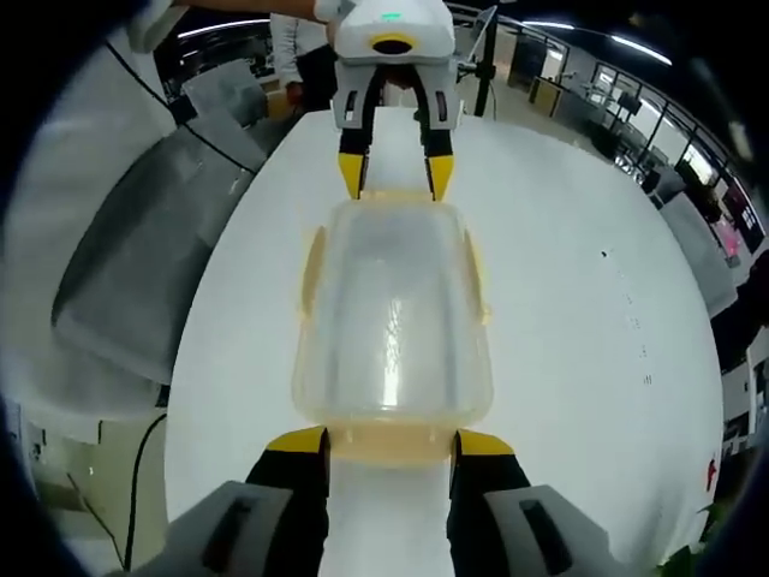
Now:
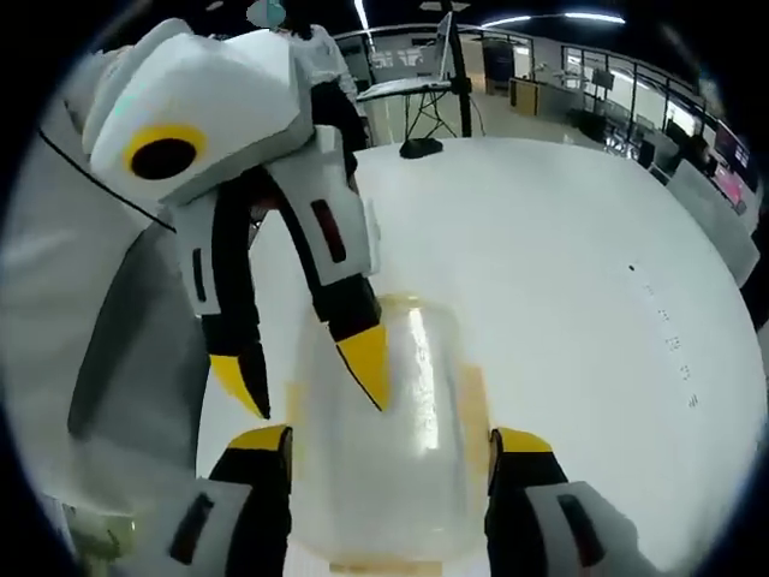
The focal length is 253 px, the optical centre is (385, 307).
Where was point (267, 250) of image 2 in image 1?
[278, 175]
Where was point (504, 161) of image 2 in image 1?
[509, 144]
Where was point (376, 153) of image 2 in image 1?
[388, 111]
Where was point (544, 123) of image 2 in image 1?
[557, 125]
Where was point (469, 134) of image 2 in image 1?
[480, 114]
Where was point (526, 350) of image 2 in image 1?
[504, 290]
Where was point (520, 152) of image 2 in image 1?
[526, 140]
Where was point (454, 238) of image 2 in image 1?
[454, 193]
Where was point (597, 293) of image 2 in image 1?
[571, 265]
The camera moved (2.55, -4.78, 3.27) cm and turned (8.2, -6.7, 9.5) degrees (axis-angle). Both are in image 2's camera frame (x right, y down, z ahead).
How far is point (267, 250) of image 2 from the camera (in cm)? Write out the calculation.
Match in image 1: (278, 175)
Lens distortion: too large to triangulate
Depth by eye ≈ 37.5 cm
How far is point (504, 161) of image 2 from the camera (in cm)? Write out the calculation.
Match in image 1: (509, 144)
Lens distortion: too large to triangulate
Depth by eye ≈ 43.1 cm
